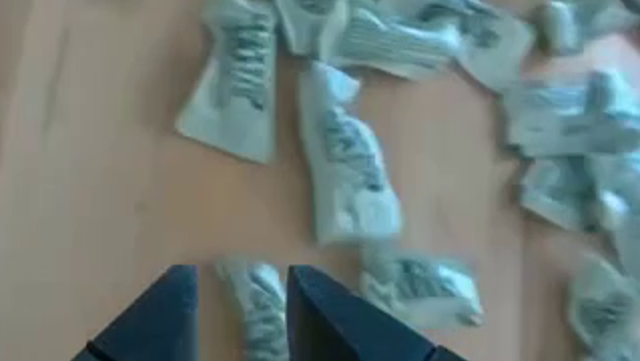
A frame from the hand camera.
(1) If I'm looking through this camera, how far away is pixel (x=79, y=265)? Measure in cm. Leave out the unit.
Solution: 17.2
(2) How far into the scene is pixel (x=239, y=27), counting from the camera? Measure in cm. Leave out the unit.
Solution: 19.7
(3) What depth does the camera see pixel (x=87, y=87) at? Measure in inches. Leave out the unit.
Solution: 7.2
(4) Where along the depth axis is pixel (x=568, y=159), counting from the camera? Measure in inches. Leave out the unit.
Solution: 10.0
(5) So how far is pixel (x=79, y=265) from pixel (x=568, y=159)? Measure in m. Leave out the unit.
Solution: 0.175
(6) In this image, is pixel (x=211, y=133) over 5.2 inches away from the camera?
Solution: Yes.
